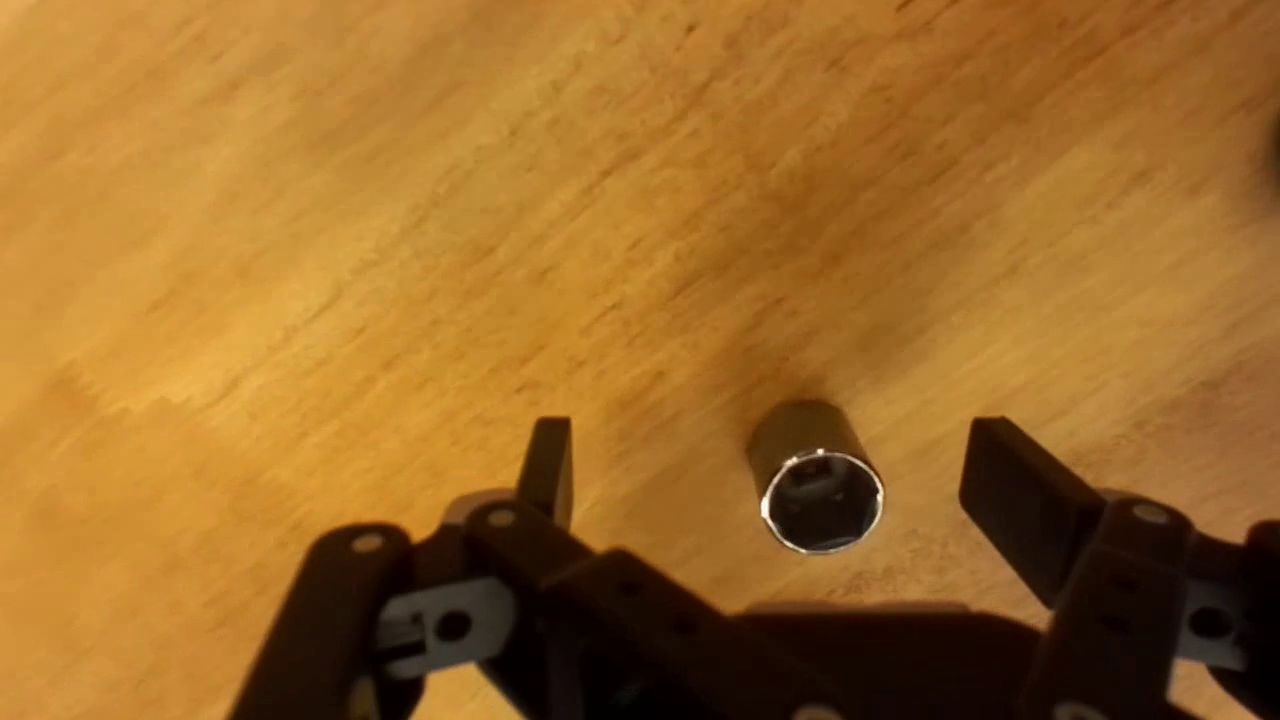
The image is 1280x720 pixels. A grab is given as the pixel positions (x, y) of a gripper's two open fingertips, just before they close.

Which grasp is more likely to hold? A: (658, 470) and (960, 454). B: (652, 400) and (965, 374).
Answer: A

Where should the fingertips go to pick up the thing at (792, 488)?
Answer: [[713, 492], [909, 430]]

